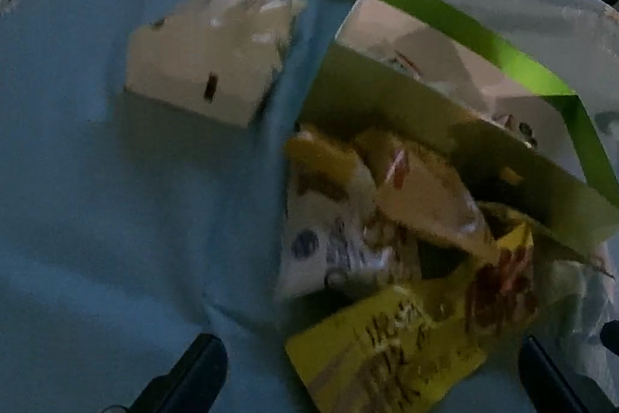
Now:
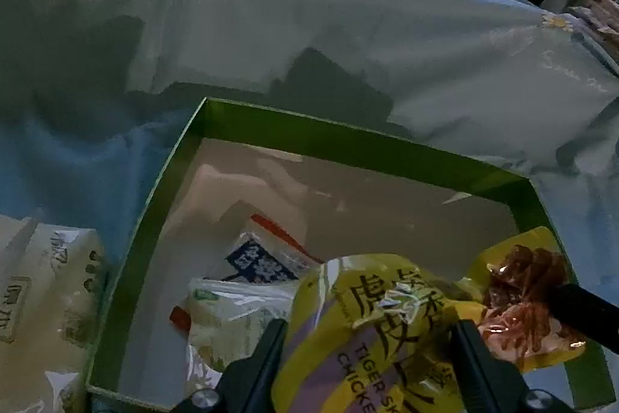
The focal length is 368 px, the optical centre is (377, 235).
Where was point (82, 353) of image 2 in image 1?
[280, 64]
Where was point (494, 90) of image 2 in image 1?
[558, 50]
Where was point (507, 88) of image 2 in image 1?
[568, 52]
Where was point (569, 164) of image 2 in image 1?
[605, 126]
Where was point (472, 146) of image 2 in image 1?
hidden
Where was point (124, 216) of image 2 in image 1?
[306, 17]
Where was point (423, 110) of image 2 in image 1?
hidden
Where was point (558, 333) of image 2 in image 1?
moved
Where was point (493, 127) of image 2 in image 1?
hidden
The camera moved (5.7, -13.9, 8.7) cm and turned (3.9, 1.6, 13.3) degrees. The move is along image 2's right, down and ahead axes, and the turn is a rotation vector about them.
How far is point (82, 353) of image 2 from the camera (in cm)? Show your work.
In image 1: (280, 64)
Lens distortion: too large to triangulate
Estimated depth ≈ 13.4 cm
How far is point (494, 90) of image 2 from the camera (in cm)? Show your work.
In image 1: (558, 50)
Lens distortion: too large to triangulate
Estimated depth ≈ 44.1 cm
